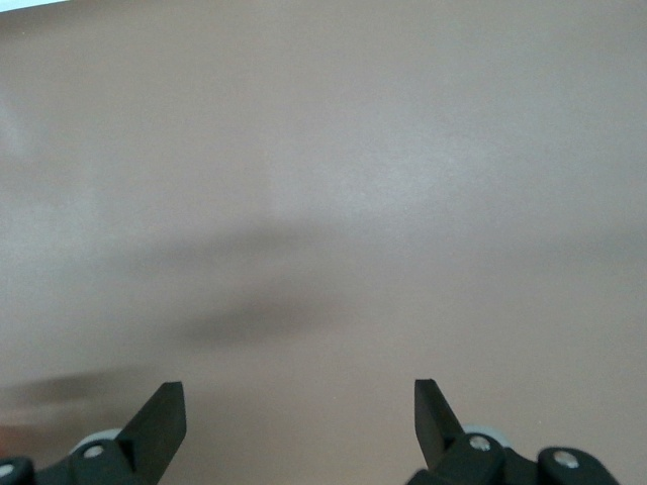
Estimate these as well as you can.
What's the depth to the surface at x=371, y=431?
I'd say 47.4 centimetres.
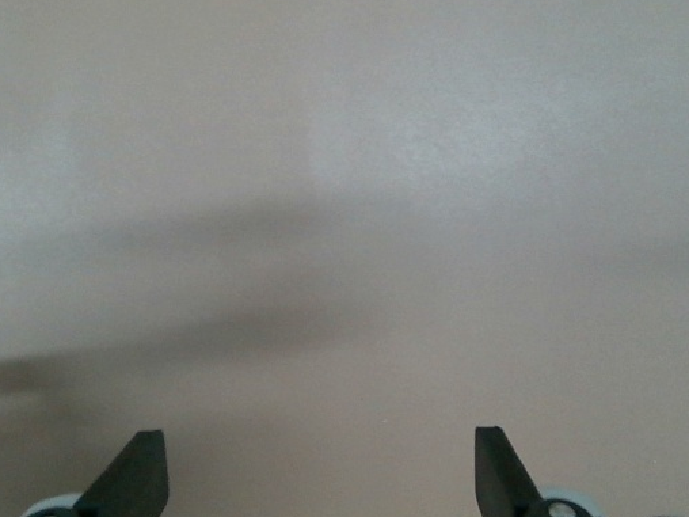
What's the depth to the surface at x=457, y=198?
I'd say 44.5 centimetres.
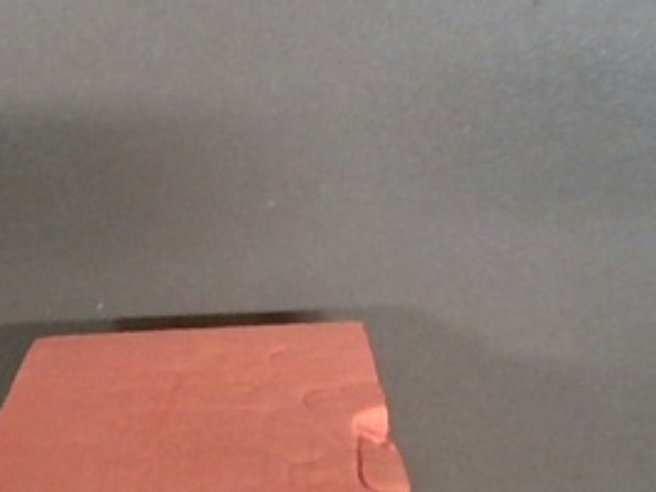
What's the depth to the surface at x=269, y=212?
I'd say 18.8 centimetres.
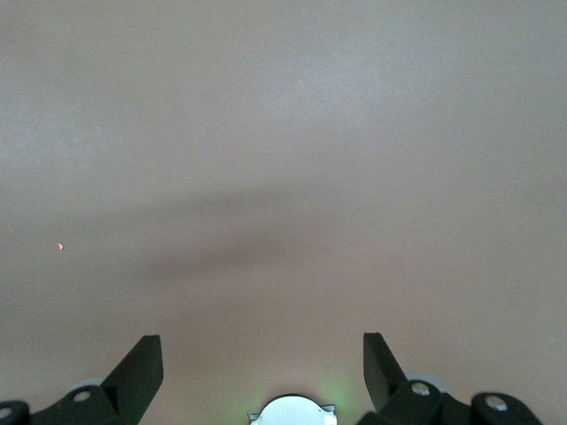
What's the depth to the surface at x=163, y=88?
I'd say 57.9 centimetres.
